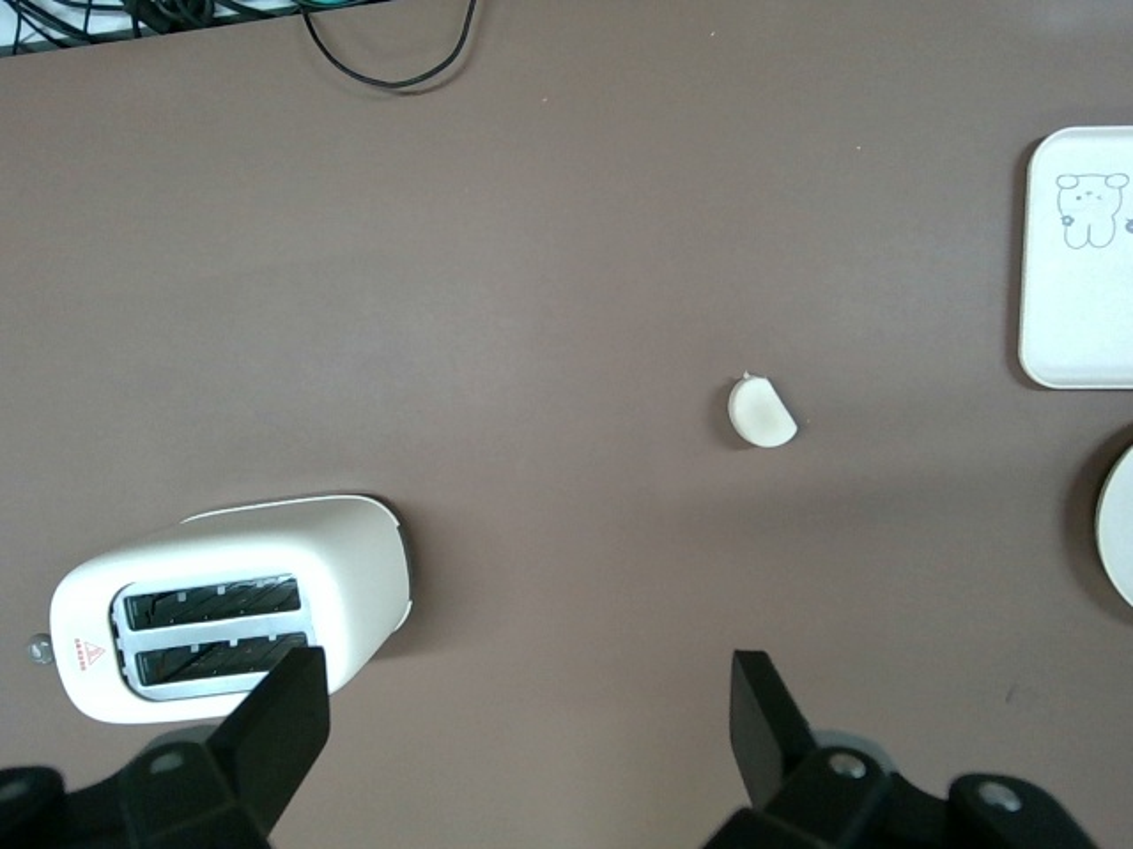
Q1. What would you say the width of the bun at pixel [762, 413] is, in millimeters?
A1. 47mm

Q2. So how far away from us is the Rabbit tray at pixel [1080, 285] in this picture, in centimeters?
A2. 59.2cm

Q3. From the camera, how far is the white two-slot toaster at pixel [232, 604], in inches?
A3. 21.0in

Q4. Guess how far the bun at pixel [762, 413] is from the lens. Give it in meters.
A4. 0.580m

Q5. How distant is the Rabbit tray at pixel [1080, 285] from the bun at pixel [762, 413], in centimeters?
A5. 30.4cm

